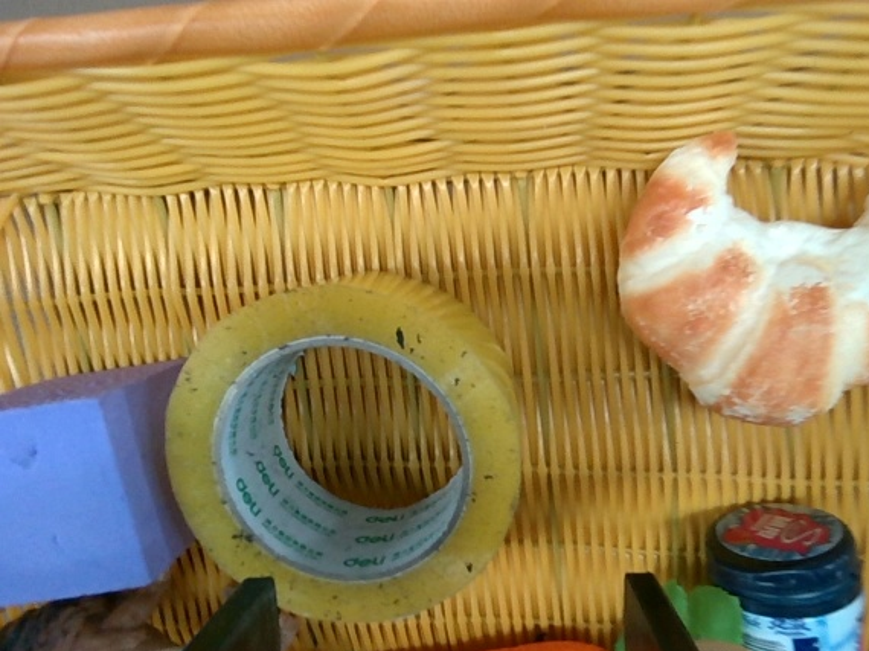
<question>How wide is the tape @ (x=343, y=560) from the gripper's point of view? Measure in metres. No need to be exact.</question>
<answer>Approximately 0.11 m.</answer>
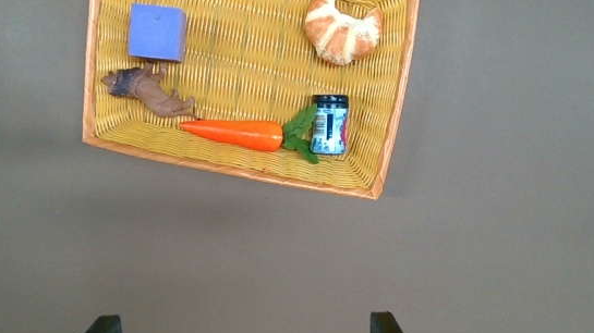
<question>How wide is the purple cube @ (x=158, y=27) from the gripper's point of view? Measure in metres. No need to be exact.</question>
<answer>Approximately 0.07 m.</answer>
